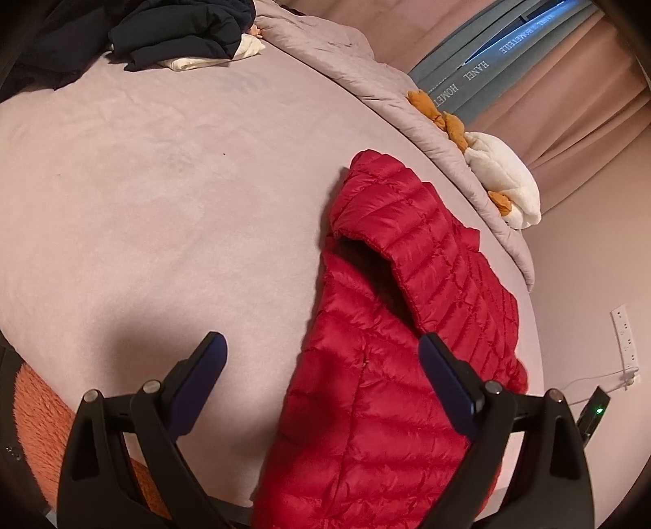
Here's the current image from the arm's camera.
Give the depth of point (177, 110) relative to the camera. Give it in mm. Leave out the unit.
220
Which lies at a shorter distance from the camera: the bed sheet located at (142, 183) or point (499, 126)?
bed sheet located at (142, 183)
please estimate depth for point (136, 324)
Give it in mm. Leave out the unit.
124
camera to point (462, 425) distance pls
Give it in mm. Leave out the unit.
64
please estimate depth for point (182, 227)
Give it in mm. Leave out the unit.
172
Let me know the depth of point (450, 145). Give it in mm. Leave out the unit.
679
